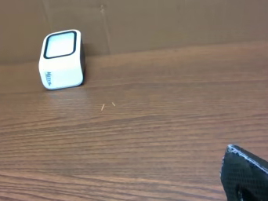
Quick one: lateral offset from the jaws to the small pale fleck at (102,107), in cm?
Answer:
0.8 right
